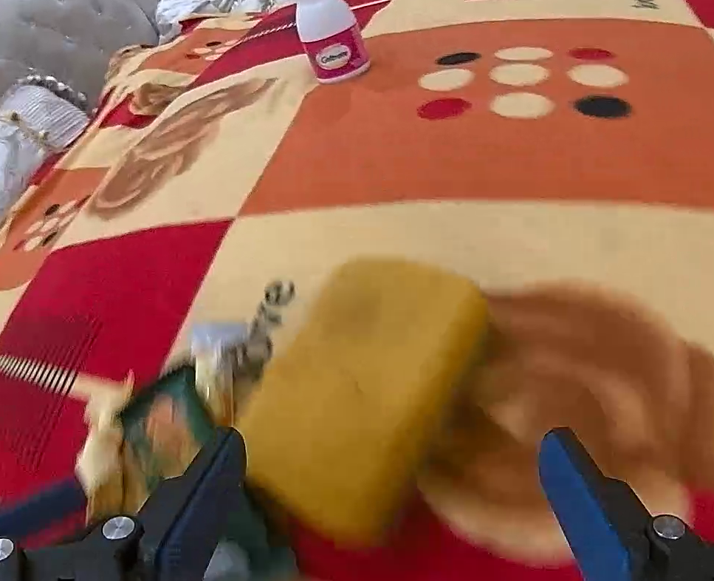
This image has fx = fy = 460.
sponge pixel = (x=368, y=389)
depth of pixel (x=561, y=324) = 6.2 inches
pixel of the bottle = (x=325, y=26)
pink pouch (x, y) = Not in the image
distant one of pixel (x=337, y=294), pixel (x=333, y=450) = Pixel (x=337, y=294)
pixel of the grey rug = Not found
